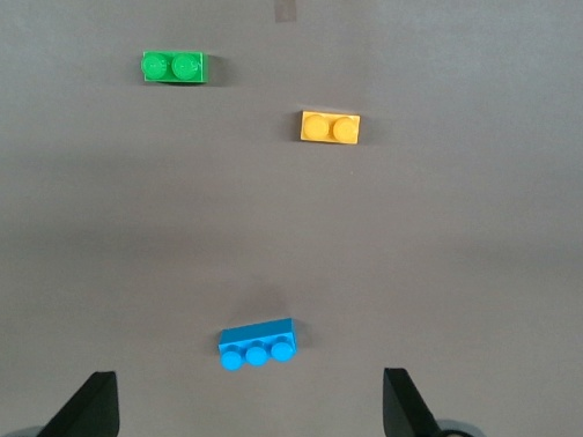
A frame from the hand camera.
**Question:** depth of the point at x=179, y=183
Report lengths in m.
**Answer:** Around 0.538 m

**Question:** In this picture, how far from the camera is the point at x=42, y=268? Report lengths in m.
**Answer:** Around 0.565 m

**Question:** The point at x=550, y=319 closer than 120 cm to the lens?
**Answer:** Yes

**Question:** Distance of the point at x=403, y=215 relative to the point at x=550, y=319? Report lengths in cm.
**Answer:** Around 25.0 cm

